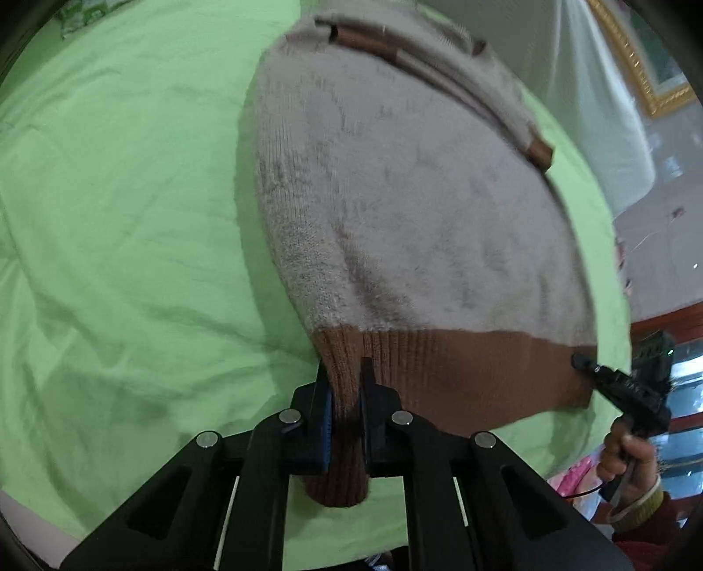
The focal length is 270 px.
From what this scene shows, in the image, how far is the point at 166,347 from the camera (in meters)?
0.118

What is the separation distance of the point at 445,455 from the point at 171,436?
0.133m

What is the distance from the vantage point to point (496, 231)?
22.1 centimetres

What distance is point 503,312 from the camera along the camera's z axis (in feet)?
0.663

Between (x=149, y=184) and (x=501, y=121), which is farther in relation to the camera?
(x=501, y=121)

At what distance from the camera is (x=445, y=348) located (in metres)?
0.160

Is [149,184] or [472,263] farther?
[472,263]

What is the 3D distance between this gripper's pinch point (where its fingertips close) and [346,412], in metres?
0.032

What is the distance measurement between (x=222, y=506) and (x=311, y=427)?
39 millimetres

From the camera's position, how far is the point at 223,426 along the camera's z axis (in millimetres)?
123

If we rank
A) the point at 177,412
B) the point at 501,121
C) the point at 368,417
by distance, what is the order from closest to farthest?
the point at 368,417
the point at 177,412
the point at 501,121

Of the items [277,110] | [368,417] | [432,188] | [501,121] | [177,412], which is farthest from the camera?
[501,121]

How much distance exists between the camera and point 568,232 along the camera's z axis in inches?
12.69

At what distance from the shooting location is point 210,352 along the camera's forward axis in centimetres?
13.0

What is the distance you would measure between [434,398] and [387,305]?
2.69 inches

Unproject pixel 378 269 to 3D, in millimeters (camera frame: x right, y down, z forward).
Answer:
(18, -14, 156)

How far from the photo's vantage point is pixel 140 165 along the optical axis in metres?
0.126

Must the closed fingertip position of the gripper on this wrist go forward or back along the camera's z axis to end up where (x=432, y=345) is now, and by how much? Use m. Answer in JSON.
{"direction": "forward", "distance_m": 0.029}

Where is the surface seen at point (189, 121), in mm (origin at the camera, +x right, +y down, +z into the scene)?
(-119, -128, 146)

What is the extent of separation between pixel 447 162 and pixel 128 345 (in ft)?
0.900

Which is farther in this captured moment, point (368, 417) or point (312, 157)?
point (312, 157)

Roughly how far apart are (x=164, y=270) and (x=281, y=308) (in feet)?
0.235

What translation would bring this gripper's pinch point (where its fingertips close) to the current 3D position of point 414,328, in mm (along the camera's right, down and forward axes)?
(40, -13, 29)

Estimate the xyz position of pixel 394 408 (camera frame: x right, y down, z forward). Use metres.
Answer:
(0.016, 0.040, 0.088)

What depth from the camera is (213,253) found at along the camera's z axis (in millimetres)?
140

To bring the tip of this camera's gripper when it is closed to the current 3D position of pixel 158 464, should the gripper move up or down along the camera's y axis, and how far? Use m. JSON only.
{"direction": "down", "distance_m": 0.058}

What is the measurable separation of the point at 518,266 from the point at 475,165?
11.1 cm
